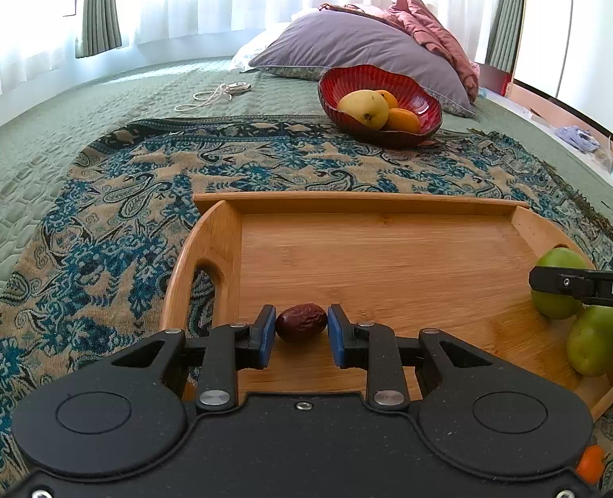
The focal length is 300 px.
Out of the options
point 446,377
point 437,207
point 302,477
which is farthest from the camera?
point 437,207

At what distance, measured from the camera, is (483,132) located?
0.588 meters

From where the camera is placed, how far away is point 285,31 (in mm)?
788

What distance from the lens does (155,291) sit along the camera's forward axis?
0.613 ft

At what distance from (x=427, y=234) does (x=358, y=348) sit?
0.194m

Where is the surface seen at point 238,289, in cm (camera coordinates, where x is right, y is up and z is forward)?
(-4.6, -2.7, 19.7)

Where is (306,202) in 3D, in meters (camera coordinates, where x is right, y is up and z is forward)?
(0.000, 0.040, 0.256)

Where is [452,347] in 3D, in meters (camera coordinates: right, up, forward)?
(0.047, -0.032, 0.084)

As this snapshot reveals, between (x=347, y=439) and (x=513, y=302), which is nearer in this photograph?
(x=347, y=439)

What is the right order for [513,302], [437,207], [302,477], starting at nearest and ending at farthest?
[302,477], [513,302], [437,207]

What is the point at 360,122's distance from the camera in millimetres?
405

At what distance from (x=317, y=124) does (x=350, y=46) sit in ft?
1.631

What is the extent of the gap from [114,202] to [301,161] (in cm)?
22.2

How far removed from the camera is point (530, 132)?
28.46 inches

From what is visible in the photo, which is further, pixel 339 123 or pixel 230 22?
pixel 230 22

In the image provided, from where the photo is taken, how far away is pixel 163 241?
0.227 meters

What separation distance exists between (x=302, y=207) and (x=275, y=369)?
0.146 metres

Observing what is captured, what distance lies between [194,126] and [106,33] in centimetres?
125.1

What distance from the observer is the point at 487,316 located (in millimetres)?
193

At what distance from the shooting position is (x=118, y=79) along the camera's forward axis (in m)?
0.987

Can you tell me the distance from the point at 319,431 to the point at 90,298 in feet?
0.690

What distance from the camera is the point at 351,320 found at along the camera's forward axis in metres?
0.187
